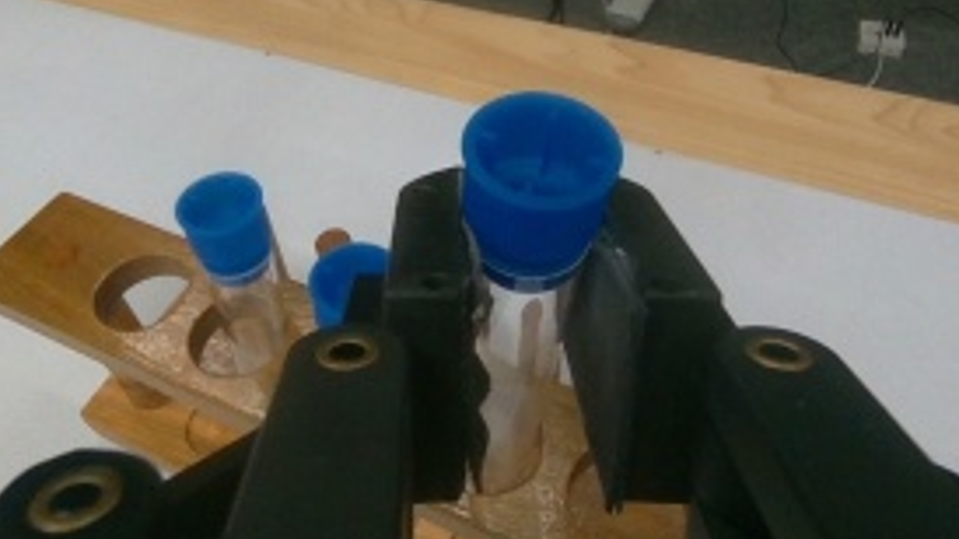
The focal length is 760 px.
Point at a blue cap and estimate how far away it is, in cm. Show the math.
Location: (540, 145)
Edges: (542, 92), (542, 285)
Span in the image = 285 - 92 = 193 px
Real span ≈ 1.9 cm
Distance from the camera = focal length * real span / span in the image = 760 * 1.9 / 193 = 7.5 cm
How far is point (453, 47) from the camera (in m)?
0.416
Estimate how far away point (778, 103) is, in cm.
36.4
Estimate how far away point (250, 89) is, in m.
0.371
